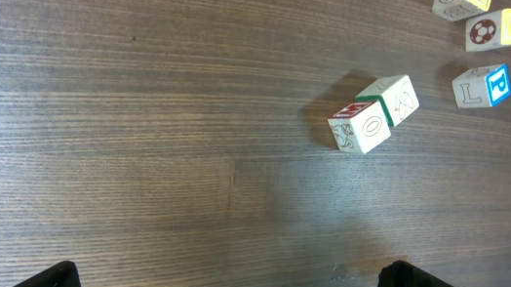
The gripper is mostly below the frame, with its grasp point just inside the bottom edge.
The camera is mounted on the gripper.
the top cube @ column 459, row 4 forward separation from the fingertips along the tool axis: 225mm
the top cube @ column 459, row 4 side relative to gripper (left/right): right
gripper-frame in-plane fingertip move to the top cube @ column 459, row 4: 188mm to the right / 78mm up
